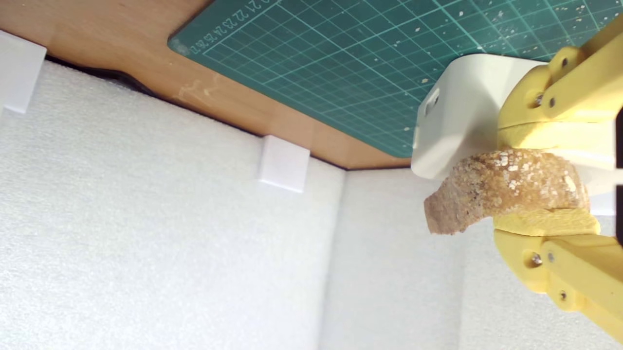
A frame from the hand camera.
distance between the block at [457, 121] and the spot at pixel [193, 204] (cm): 32.5
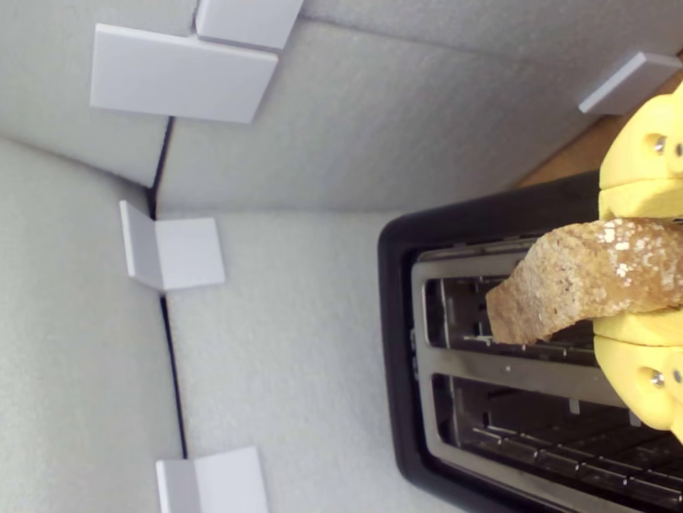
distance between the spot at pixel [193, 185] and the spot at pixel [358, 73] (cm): 19.7
